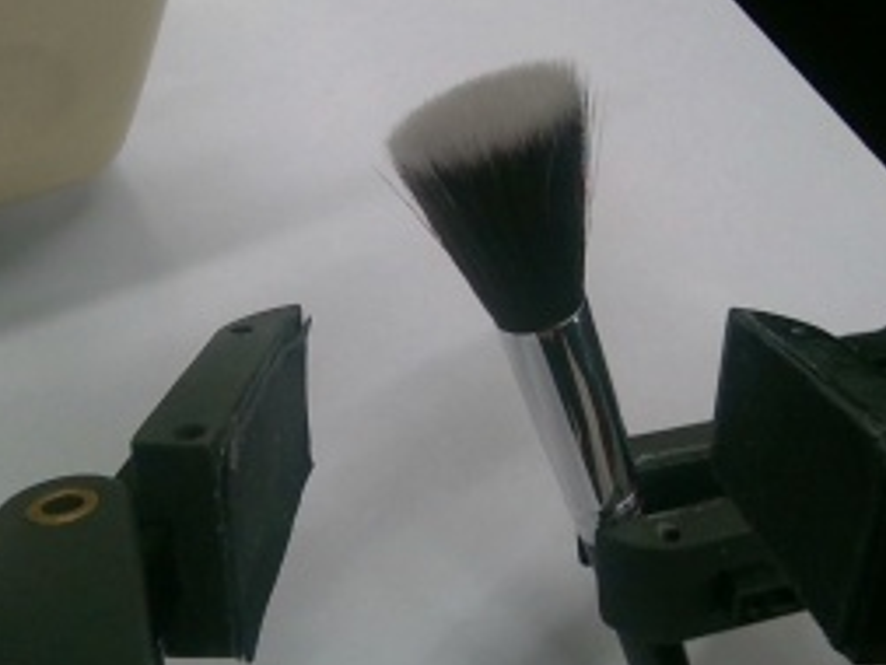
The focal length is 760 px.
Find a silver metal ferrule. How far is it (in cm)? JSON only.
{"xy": [558, 365], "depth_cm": 11.0}
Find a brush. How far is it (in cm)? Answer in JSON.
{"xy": [485, 148], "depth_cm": 9.4}
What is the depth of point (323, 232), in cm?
22.3
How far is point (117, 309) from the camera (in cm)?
18.1
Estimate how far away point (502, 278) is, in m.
0.103
